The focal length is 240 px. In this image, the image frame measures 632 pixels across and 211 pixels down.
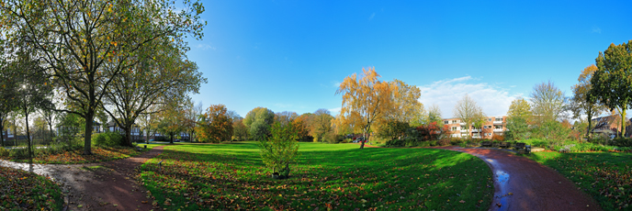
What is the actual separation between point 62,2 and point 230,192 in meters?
13.2

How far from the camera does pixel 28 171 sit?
991 centimetres

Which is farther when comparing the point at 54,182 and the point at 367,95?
the point at 367,95

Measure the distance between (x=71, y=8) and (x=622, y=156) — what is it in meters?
28.7

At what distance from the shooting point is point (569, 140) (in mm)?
17859

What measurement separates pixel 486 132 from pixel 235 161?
260 feet

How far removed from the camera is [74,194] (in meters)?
7.55

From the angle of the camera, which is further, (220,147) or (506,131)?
(220,147)

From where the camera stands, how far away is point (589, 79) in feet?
99.3

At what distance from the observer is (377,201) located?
26.7 feet

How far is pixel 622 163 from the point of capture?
9844mm

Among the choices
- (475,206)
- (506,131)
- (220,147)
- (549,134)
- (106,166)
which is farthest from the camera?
(220,147)

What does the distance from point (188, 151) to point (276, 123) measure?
17138mm

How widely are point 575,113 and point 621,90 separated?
13396mm

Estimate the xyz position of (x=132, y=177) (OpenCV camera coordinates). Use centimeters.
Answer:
(-796, 313, 1036)

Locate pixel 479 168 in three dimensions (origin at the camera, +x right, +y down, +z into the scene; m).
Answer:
(8.01, 3.07, 11.66)

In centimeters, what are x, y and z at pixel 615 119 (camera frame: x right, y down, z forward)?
(4959, 236, 3956)

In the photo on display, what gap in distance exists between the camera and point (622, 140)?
54.9ft

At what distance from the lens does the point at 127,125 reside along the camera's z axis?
22.8 meters

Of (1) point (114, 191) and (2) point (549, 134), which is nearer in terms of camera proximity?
(1) point (114, 191)

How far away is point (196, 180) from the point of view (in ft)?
34.1

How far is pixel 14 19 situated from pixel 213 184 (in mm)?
12793

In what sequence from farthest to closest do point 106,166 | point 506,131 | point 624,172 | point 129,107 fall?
point 506,131, point 129,107, point 106,166, point 624,172
